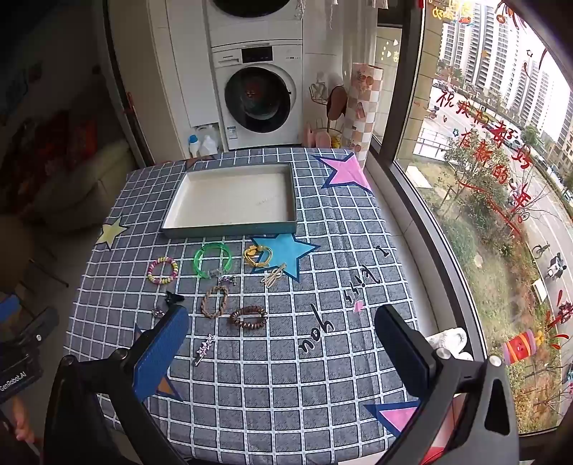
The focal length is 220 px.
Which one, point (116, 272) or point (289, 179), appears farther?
point (289, 179)

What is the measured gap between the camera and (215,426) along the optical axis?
23.8cm

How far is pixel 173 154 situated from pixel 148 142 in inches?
8.14

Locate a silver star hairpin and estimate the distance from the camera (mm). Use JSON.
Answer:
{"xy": [204, 349], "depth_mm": 309}

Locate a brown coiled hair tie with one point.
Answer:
(248, 317)

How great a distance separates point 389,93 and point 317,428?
1.622 m

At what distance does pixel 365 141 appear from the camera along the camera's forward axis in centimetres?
110.6

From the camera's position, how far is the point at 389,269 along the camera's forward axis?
385mm

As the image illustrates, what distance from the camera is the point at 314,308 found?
35.2 cm

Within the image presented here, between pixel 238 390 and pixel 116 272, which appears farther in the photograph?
pixel 116 272

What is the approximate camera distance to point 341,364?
29.5 cm

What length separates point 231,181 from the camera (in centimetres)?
55.2

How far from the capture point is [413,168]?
3.546 feet

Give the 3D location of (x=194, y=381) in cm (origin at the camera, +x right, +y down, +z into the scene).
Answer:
(-13.7, 21.8, 28.1)

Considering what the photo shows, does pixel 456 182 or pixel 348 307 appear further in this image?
pixel 456 182

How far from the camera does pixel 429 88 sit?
0.700 meters

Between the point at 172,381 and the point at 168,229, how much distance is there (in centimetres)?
30.1

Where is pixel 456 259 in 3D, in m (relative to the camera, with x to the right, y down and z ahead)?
(0.833, 0.072, 0.795)

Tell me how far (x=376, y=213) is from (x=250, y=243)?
0.964ft
